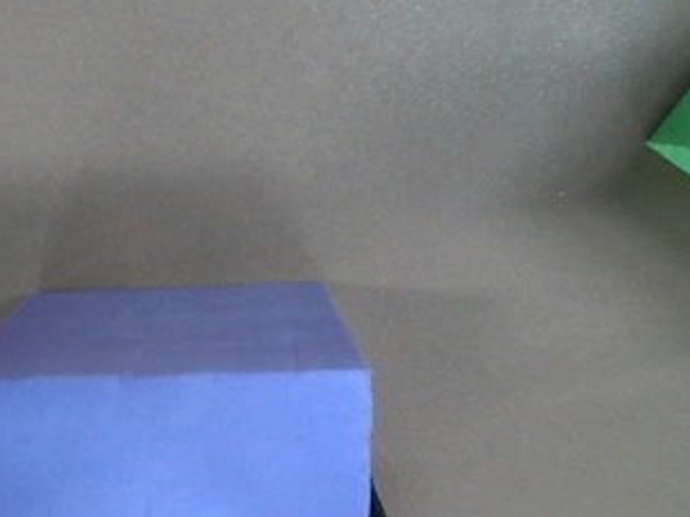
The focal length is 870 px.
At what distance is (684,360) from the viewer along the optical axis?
191mm

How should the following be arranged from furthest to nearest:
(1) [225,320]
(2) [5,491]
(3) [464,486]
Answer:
(3) [464,486], (1) [225,320], (2) [5,491]

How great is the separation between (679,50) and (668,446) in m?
0.08

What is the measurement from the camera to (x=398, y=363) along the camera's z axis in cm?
18.5

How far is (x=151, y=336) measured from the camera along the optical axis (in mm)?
134

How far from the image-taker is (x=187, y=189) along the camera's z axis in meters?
0.17

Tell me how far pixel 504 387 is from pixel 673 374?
35 millimetres

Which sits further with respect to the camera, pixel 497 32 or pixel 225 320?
pixel 497 32

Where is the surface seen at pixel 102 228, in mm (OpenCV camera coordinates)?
(-49, -6, 172)

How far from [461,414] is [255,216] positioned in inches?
2.36

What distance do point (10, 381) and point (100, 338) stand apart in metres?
0.02

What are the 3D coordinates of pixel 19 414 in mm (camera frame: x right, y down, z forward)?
(-43, 21, 112)

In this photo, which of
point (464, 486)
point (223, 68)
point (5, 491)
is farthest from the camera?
point (464, 486)

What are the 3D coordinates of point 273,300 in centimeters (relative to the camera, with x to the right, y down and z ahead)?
(-1.4, 0.8, 16.1)

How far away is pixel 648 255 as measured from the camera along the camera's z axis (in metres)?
0.19

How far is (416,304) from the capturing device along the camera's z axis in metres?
0.18

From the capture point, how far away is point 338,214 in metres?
0.18

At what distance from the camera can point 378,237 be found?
179mm

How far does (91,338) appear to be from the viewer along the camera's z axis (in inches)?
5.23

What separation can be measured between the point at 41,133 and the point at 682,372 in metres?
0.14

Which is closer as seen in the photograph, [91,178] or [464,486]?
[91,178]
